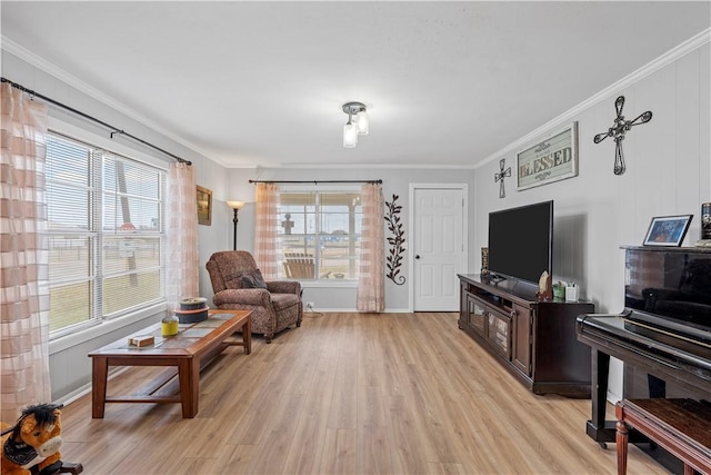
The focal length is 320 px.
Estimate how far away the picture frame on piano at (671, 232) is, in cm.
181.7
